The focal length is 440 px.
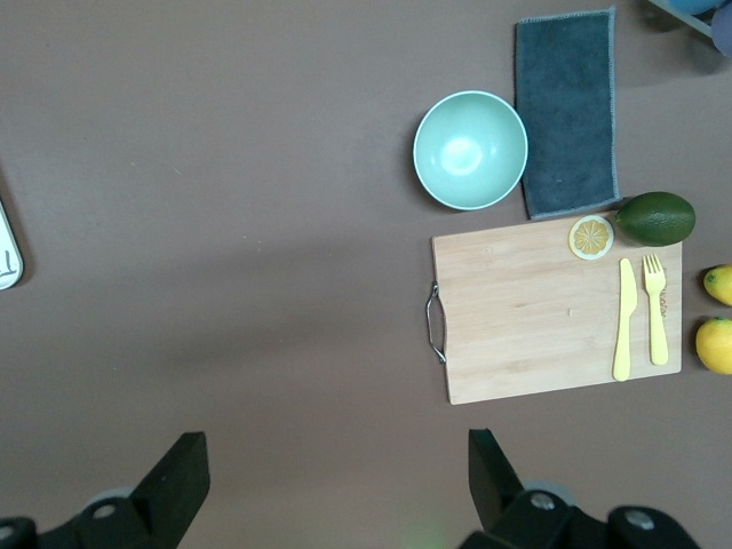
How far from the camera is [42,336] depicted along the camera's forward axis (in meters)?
0.588

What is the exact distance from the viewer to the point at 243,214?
22.27 inches

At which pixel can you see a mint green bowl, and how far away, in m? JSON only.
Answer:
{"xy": [469, 150], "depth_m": 0.548}

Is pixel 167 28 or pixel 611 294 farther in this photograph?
pixel 611 294

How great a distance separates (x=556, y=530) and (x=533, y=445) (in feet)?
2.007

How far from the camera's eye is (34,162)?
1.792ft

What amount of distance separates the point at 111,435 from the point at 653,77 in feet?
2.835

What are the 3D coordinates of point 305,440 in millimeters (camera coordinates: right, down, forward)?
(-89, 235, 630)

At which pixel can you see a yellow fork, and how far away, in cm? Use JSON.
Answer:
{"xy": [654, 310], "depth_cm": 59.6}

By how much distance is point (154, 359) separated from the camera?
0.599 metres

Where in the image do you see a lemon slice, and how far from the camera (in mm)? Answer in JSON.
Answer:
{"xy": [591, 237], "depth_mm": 572}

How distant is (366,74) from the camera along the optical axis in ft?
1.763

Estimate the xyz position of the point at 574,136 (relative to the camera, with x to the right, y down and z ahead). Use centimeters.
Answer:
(26.1, -17.7, 55.7)

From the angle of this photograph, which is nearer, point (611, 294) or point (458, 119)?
point (458, 119)

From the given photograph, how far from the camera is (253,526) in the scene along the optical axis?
25.79 inches

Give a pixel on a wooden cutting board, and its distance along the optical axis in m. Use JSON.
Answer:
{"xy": [555, 310], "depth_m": 0.593}

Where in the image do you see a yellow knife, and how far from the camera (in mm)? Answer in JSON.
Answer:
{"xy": [623, 319], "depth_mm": 597}

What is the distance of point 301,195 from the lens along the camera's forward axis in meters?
0.563

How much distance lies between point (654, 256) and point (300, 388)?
0.509 m

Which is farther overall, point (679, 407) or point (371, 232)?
point (679, 407)

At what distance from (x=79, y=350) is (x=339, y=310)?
35.6 centimetres

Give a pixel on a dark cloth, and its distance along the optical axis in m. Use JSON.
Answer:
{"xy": [566, 109], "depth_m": 0.550}

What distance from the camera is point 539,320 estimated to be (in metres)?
0.596
